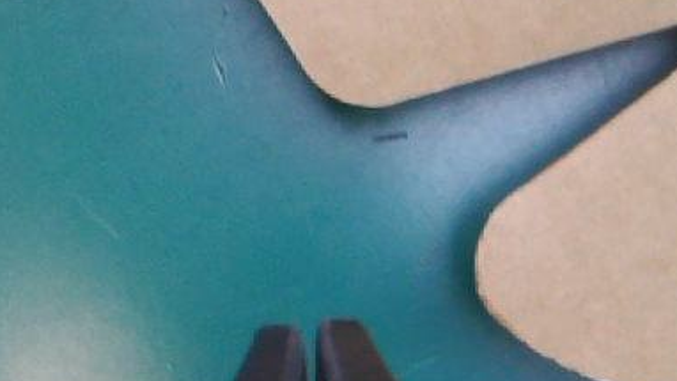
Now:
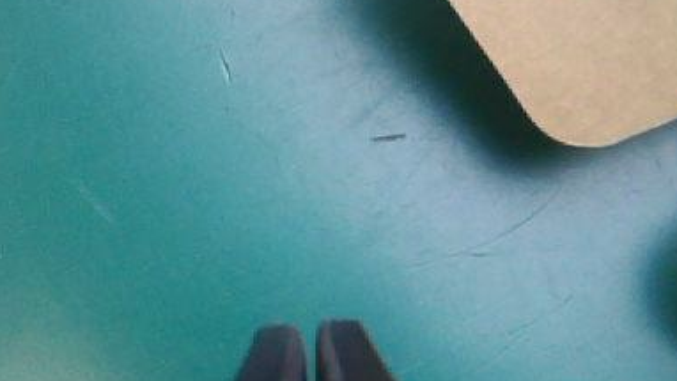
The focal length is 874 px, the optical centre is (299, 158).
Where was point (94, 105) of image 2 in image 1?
[93, 121]
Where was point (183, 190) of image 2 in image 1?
[189, 206]
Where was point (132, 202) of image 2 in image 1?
[138, 220]
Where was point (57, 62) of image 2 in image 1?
[51, 77]
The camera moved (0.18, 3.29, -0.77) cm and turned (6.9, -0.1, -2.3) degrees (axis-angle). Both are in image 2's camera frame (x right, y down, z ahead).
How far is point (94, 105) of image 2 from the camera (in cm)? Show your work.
Match in image 1: (93, 121)
Lens distortion: small
Corrected for the turn = (93, 121) rotated by (-6.9, 0.1, 2.3) degrees = (94, 218)
Disparity in y = 218 - 105 = 113 px
Pixels from centre = 218 - 158 = 60 px
Depth = (focal length × move down - pixels from centre × move ahead) / disparity = (874 × 3.29 - 60 × (-0.77)) / 113 = (2875.46 - (-46.2)) / 113 = 2921.66 / 113 = 25.9 cm
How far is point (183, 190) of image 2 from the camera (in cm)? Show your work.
Match in image 1: (189, 206)
Lens distortion: small
Corrected for the turn = (189, 206) rotated by (-6.9, 0.1, 2.3) degrees = (185, 308)
Disparity in y = 308 - 190 = 118 px
Pixels from centre = 308 - 158 = 150 px
Depth = (focal length × move down - pixels from centre × move ahead) / disparity = (874 × 3.29 - 150 × (-0.77)) / 118 = (2875.46 - (-115.5)) / 118 = 2990.96 / 118 = 25.3 cm
